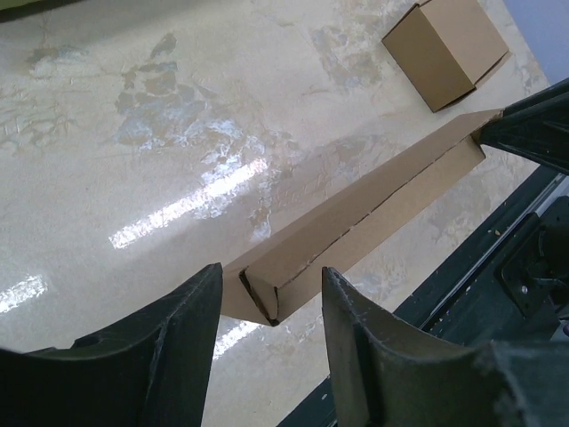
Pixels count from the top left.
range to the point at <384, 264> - 0.356 metres.
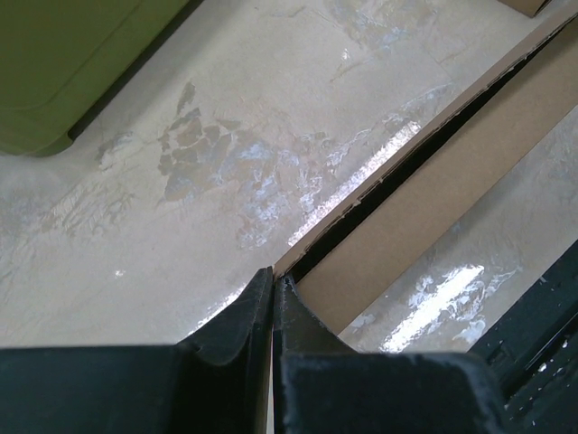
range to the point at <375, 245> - 0.160 metres.
